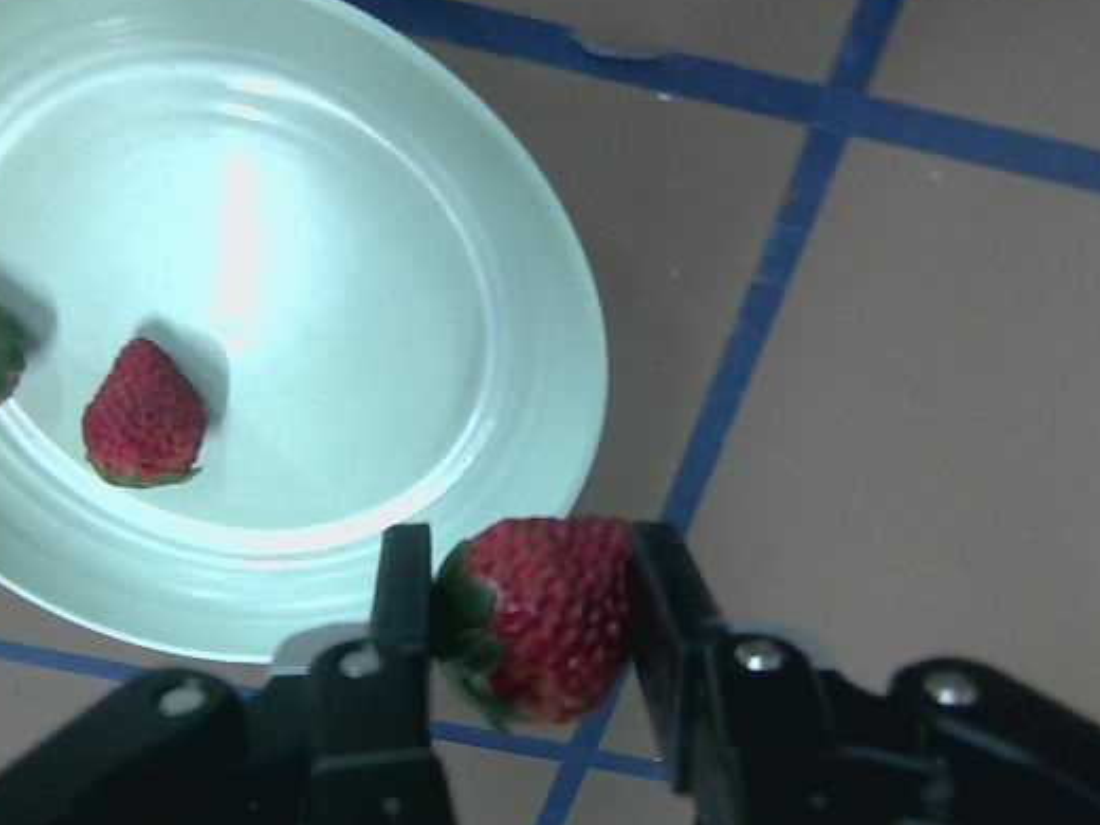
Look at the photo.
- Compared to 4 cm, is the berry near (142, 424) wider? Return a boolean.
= false
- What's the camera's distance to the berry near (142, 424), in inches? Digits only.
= 9.8
